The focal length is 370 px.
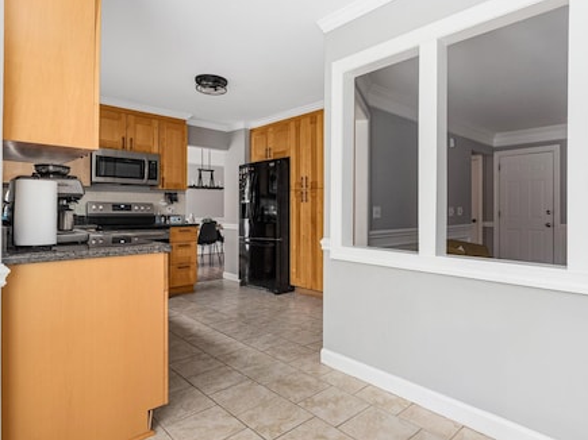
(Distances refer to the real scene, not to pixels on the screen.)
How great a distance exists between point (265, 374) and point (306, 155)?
3.06 m

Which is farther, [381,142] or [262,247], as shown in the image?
[262,247]

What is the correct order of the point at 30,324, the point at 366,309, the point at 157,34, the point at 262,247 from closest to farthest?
the point at 30,324, the point at 366,309, the point at 157,34, the point at 262,247

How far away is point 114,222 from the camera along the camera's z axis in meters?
4.91

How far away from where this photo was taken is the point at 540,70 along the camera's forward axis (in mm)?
3240

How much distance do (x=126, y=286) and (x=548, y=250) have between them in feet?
19.8

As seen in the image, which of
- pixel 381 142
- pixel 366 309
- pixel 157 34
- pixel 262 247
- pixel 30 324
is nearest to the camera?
pixel 30 324

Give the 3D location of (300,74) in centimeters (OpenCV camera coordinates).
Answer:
(8, -150, 377)

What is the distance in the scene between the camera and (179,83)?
13.4ft

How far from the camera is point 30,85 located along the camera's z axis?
5.15 ft

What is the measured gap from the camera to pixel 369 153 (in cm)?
407

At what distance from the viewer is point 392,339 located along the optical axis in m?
2.31

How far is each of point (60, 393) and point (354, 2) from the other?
266 centimetres

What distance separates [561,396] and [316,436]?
1.15m

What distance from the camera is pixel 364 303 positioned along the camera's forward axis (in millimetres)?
2493

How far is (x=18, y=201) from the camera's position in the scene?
1.76 meters

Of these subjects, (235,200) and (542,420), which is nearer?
(542,420)

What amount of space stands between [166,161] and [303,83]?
7.47ft

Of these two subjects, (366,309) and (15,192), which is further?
(366,309)

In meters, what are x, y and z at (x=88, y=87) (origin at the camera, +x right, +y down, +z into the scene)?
(-0.90, -0.59, 1.70)

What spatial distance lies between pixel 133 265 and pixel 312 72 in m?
2.68

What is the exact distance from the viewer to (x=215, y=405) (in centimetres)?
223

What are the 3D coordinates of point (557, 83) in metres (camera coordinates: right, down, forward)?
(2.68, -1.40, 3.52)
